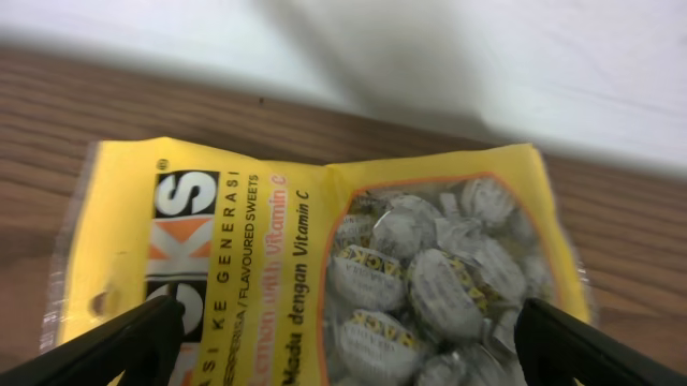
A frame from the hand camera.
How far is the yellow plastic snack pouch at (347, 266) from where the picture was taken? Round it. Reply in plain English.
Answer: In this image, the depth of the yellow plastic snack pouch at (347, 266) is roughly 11 cm.
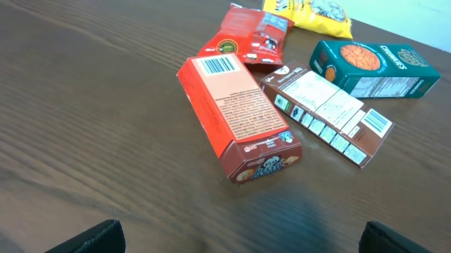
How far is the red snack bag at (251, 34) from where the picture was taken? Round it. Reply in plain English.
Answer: In this image, the depth of the red snack bag at (251, 34) is roughly 35 cm.
